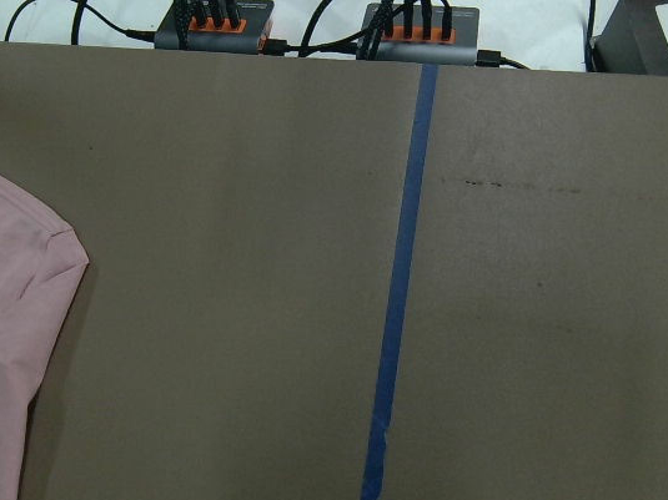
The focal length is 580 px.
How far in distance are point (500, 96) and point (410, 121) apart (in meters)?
0.06

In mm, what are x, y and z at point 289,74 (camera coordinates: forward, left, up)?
(378, 30, 116)

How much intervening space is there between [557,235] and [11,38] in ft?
1.73

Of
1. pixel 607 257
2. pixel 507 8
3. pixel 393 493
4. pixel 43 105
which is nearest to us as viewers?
pixel 393 493

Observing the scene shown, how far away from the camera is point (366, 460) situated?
309 mm

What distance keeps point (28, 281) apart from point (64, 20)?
1.018 feet

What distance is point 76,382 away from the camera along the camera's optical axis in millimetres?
340

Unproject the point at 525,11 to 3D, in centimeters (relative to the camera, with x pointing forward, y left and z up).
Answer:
(48.2, -15.9, 19.9)

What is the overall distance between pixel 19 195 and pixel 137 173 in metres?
0.08

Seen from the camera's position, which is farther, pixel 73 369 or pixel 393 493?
pixel 73 369

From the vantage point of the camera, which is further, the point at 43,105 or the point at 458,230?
the point at 43,105

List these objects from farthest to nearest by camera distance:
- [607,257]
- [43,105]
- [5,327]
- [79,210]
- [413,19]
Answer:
[413,19], [43,105], [79,210], [5,327], [607,257]

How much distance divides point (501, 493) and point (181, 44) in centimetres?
38.7

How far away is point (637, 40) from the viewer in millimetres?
391

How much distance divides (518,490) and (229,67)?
307 mm

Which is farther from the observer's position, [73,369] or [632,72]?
[632,72]

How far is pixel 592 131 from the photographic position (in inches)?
13.52

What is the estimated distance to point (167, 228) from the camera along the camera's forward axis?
1.177 ft

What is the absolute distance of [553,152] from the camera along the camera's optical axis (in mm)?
343

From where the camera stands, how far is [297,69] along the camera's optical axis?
0.38m

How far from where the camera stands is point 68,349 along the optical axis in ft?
1.14

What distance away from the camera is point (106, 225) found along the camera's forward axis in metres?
0.36

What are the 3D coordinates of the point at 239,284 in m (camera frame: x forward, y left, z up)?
(0.343, 0.057, -0.021)
